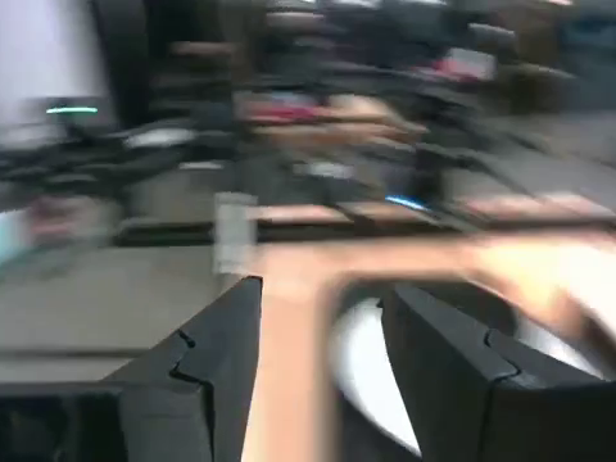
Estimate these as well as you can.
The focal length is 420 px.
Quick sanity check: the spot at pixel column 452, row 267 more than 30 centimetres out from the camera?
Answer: yes
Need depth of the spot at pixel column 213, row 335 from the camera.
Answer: 7.2 centimetres
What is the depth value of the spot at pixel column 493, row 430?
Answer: 6.2 centimetres
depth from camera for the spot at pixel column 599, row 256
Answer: 71.3 centimetres
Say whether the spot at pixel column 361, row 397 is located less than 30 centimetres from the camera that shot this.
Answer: no
